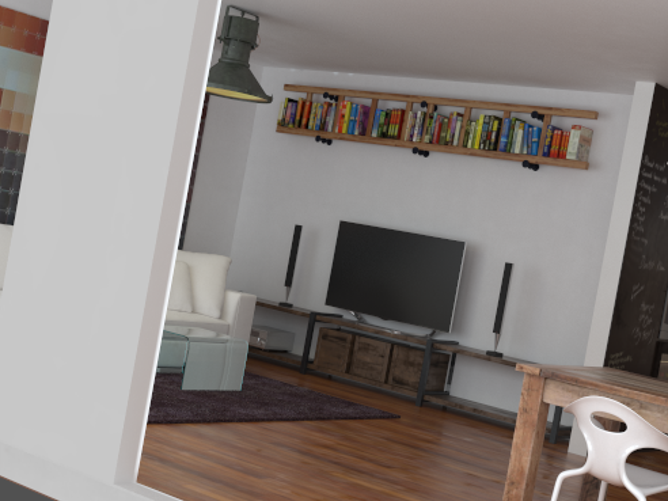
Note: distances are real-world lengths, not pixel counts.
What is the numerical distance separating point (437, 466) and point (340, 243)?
347 centimetres

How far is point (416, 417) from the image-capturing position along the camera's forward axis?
8338 mm

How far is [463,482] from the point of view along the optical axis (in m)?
6.25

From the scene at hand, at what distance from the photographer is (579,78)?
324 inches

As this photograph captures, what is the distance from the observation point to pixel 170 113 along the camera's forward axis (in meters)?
4.21

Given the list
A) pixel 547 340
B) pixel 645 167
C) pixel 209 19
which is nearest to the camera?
pixel 209 19

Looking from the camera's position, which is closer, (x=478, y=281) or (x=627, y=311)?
(x=627, y=311)

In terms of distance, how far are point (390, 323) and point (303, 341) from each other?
91cm

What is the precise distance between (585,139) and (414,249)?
62.6 inches

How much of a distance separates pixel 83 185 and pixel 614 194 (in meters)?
5.03

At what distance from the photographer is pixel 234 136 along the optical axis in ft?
34.8

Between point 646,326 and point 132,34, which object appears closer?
point 132,34

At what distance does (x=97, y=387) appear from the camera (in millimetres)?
4298

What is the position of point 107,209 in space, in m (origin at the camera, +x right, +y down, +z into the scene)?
(-0.81, -0.15, 4.35)

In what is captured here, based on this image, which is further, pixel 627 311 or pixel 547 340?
pixel 547 340

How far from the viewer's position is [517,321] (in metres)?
8.92

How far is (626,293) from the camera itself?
314 inches

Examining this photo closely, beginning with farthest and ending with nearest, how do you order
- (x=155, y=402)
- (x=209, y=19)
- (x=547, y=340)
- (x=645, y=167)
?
(x=547, y=340)
(x=645, y=167)
(x=155, y=402)
(x=209, y=19)

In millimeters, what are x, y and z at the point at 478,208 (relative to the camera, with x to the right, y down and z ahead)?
(1113, -323, 9233)

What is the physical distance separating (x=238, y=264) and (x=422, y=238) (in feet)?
6.90

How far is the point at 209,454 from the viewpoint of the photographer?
19.2 ft

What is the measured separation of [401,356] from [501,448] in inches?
68.2

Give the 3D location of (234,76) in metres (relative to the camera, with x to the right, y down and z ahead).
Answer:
(-0.64, -1.12, 7.82)
